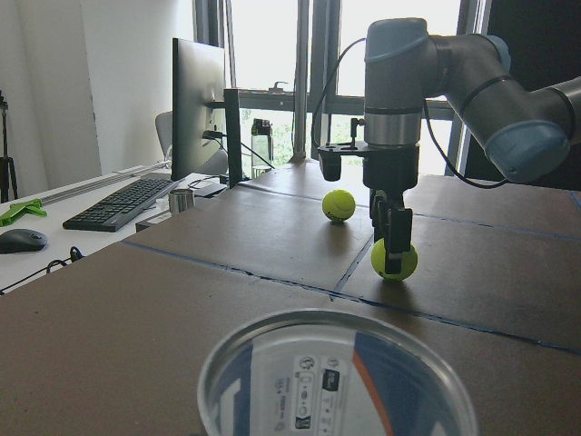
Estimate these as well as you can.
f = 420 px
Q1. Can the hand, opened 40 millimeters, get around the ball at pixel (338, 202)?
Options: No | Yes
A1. No

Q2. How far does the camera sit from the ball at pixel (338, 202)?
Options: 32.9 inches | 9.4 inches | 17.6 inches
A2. 32.9 inches

